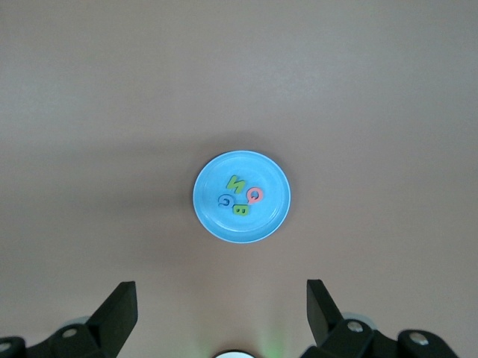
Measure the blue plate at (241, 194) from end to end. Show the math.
Actual size ≈ 19.8 cm
Endpoints: (193, 196), (290, 196)
Apparent size = 290 - 193 = 97 px
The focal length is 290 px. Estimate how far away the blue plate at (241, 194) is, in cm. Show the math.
Distance from the camera = focal length * actual size / apparent size = 290 * 19.8 / 97 = 59.2 cm
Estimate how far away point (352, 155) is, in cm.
59.2
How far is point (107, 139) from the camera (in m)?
0.582
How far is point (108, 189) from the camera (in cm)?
60.8
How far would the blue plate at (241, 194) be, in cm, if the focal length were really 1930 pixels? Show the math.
Distance from the camera = focal length * actual size / apparent size = 1930 * 19.8 / 97 = 394.0 cm
